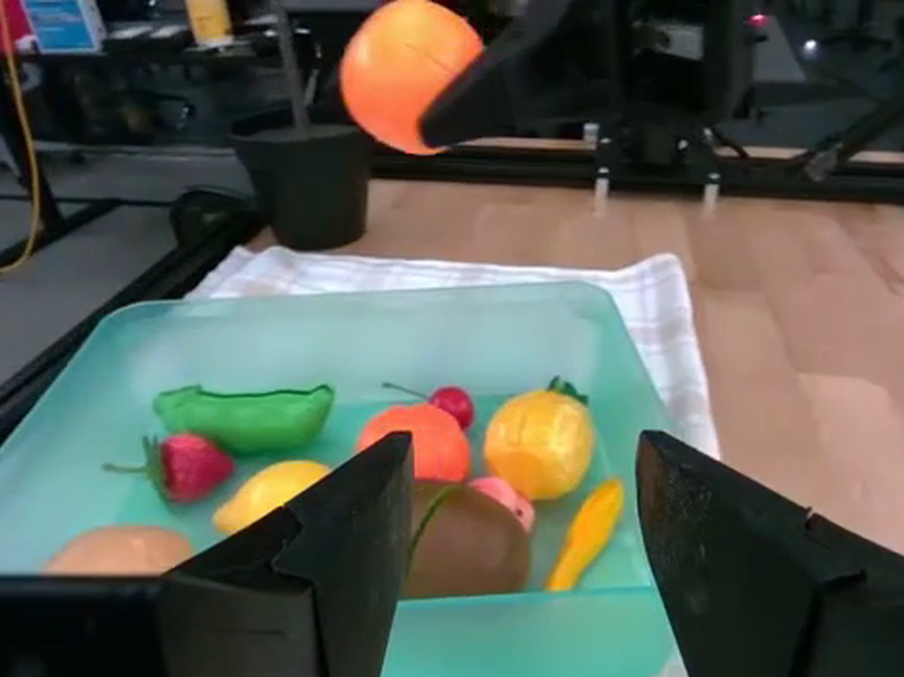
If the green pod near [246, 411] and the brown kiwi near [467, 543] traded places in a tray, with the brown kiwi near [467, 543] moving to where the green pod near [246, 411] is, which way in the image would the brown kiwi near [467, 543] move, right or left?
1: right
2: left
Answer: 2: left
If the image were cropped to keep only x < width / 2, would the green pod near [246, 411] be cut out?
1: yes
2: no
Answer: 2: no
